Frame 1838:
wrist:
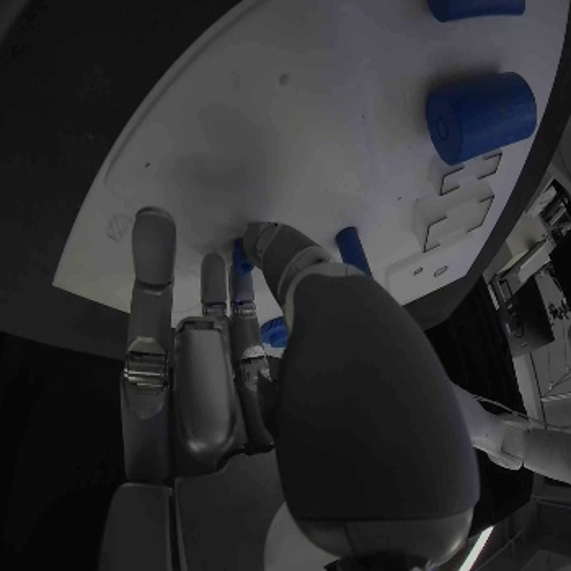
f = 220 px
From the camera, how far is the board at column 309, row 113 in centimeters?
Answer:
8.1 centimeters
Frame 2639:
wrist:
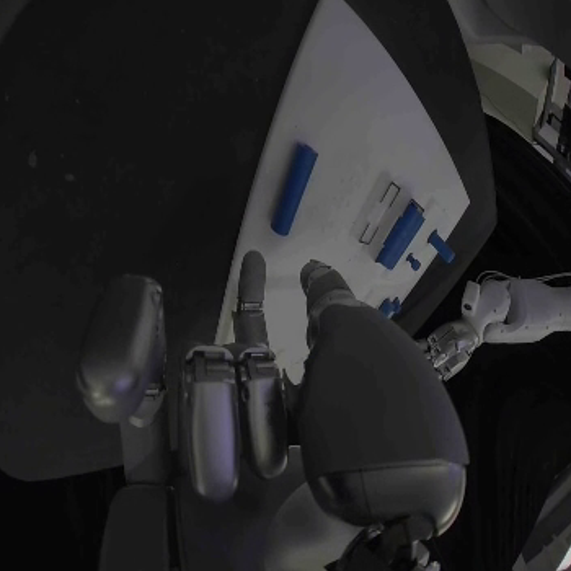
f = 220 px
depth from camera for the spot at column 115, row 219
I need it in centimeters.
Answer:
10.6 centimeters
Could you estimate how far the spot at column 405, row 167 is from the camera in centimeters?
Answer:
18.9 centimeters
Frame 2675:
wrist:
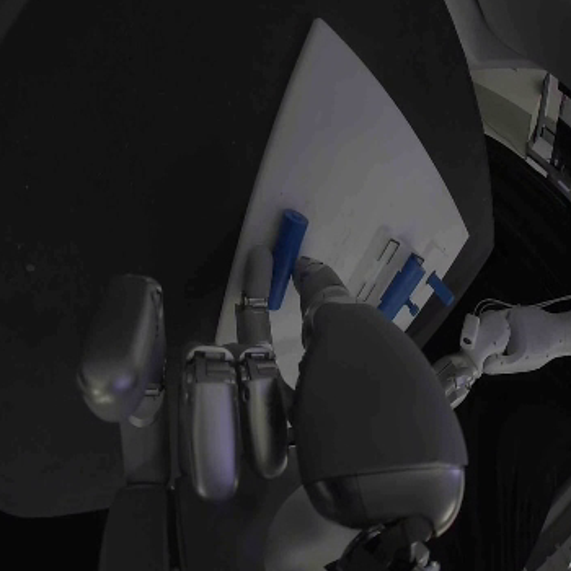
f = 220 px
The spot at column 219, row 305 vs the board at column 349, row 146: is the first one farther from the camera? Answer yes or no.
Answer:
yes
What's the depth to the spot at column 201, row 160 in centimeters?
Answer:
8.8 centimeters
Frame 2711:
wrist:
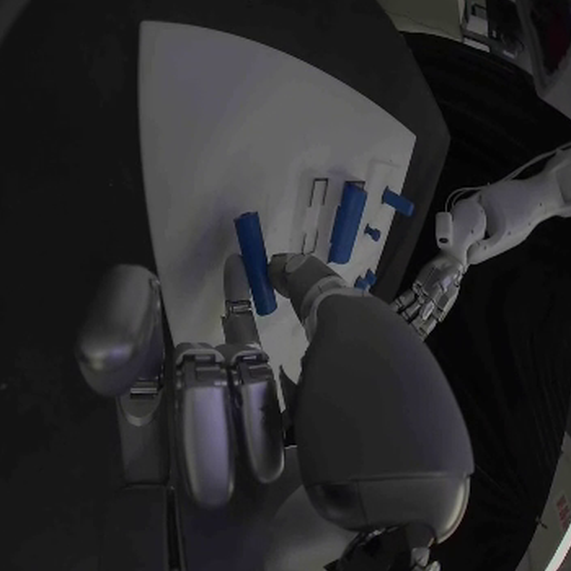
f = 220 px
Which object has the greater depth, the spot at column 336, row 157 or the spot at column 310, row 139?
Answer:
the spot at column 336, row 157
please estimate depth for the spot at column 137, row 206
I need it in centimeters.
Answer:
9.3 centimeters
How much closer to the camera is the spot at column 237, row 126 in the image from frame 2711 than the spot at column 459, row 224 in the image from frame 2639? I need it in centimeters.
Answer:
23.6 centimeters
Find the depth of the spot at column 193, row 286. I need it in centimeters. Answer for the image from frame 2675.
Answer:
12.0 centimeters
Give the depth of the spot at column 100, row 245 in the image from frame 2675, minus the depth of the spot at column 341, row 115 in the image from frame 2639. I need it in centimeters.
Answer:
-5.1 centimeters
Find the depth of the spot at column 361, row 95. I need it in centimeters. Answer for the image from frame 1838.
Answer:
8.4 centimeters
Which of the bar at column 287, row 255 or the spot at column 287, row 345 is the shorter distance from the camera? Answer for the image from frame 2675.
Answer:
the bar at column 287, row 255
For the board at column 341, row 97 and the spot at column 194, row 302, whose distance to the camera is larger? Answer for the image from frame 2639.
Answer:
the spot at column 194, row 302
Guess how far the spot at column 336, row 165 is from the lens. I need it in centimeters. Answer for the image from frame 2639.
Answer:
15.5 centimeters
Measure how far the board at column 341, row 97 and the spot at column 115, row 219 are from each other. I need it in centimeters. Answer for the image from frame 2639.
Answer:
15.1 centimeters
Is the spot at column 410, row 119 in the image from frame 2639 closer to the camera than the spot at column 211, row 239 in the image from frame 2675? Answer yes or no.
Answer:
no
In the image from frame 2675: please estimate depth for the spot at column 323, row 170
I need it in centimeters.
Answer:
11.7 centimeters
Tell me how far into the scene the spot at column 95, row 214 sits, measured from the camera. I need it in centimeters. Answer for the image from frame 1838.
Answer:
9.3 centimeters
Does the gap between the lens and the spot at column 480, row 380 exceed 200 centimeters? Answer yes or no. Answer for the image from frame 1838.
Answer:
no
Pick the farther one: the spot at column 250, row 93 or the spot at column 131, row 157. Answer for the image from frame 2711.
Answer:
the spot at column 250, row 93
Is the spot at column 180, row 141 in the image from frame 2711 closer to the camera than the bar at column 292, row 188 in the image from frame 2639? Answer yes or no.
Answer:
yes
